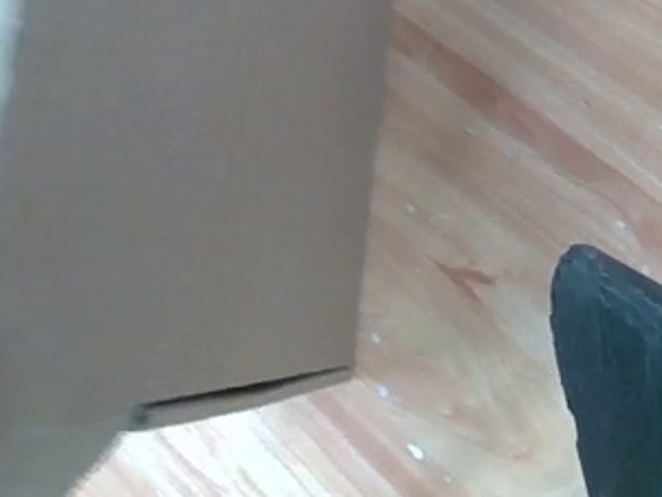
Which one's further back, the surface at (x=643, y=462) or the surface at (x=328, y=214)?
surface at (x=328, y=214)
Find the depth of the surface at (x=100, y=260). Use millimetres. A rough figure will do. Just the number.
203
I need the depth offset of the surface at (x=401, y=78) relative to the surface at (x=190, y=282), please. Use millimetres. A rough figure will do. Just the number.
149
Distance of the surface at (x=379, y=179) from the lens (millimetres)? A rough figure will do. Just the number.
394
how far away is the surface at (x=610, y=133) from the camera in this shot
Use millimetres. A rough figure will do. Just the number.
373
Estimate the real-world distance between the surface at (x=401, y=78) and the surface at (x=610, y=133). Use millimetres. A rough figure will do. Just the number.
87
